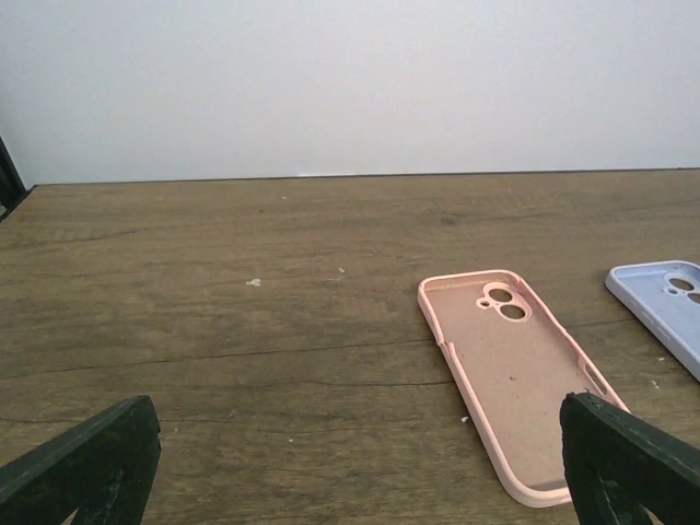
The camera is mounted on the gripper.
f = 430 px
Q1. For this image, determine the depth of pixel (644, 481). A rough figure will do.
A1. Close to 0.07 metres.

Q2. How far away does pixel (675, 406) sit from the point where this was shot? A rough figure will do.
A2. About 0.23 metres from the camera.

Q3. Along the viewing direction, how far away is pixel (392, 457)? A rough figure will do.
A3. Roughly 0.20 metres.

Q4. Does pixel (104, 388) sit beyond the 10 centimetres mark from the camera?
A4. yes

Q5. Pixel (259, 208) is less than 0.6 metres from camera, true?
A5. yes

